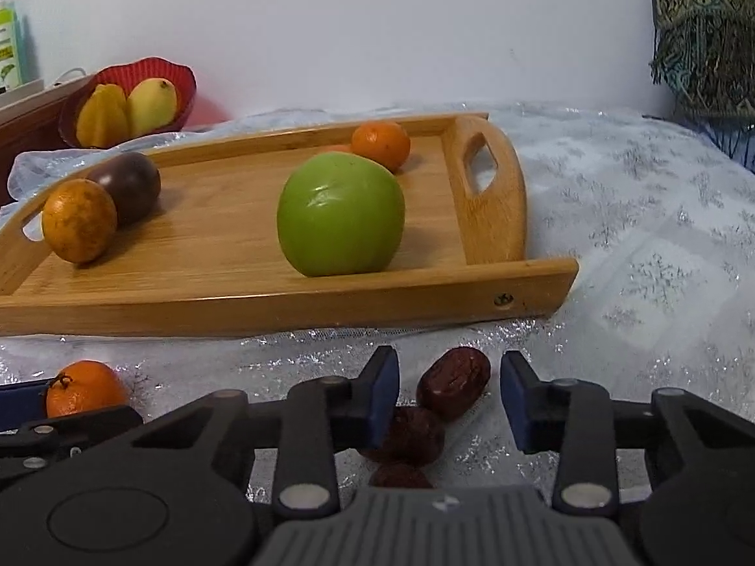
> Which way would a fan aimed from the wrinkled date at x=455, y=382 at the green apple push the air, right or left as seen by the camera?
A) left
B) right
A)
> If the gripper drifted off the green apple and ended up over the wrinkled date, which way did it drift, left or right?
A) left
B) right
B)
